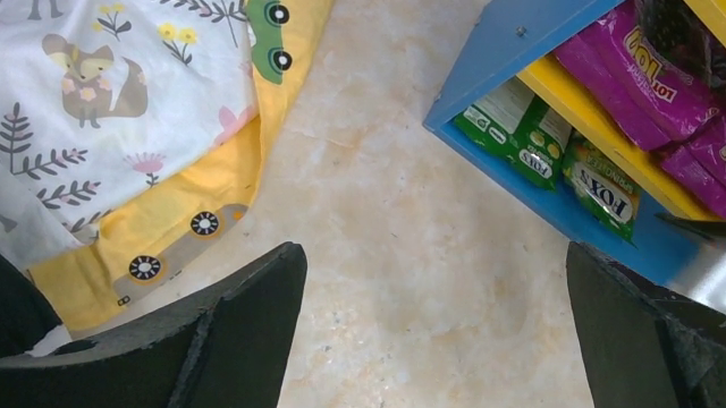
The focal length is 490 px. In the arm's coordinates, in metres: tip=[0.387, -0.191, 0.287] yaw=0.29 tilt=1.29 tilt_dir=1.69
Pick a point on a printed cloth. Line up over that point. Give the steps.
Printed cloth: pixel (93, 86)
Spot straight below the gripper: (252, 325)
Offset right in the image: about -0.127 m
Offset up in the image: about 0.140 m
Image right, in the arm's axes = (cos(yaw), sin(yaw)) = (cos(0.29), sin(0.29)) = (0.958, 0.286)
Image up, in the arm's axes = (-sin(yaw), cos(yaw)) = (-0.286, 0.958)
Move = offset right * image right + offset up * image up = -0.127 * (0.958, 0.286) + 0.140 * (-0.286, 0.958) = (-0.162, 0.098) m
Target = tip + move = (0.387, -0.191) + (-0.162, 0.098) = (0.225, -0.093) m
Length of the move = sqrt((-0.162)^2 + 0.098^2) = 0.189 m
Lined up before moving (within 0.02 m)? 0.189 >= 0.02, so no
